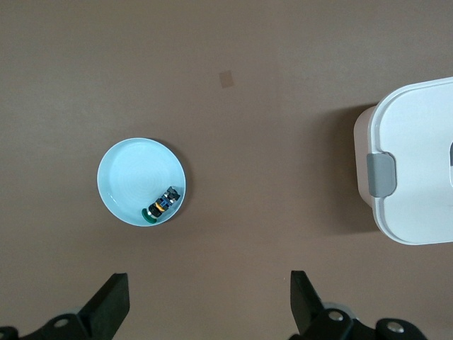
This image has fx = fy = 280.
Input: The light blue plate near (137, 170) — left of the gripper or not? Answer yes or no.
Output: yes
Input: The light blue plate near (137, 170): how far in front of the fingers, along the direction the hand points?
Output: about 41.1cm
